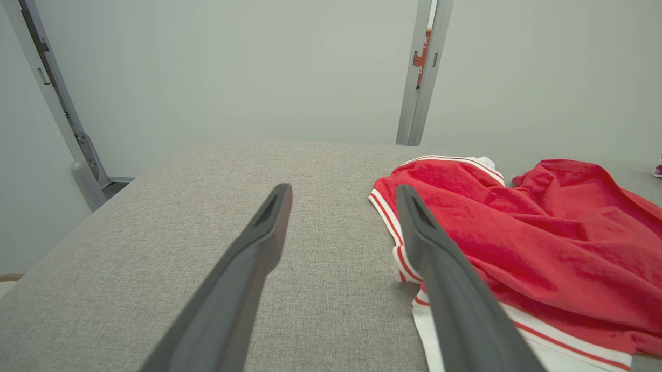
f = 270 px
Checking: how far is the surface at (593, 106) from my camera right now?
Estimated at 0.714m.
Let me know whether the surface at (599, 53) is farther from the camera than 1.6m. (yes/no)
no
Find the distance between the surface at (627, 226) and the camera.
The surface at (627, 226) sits about 0.219m away.
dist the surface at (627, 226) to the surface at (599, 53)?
It's about 0.725m.
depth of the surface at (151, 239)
Its depth is about 0.266m.
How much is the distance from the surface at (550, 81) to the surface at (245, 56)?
It comes to 0.824m.
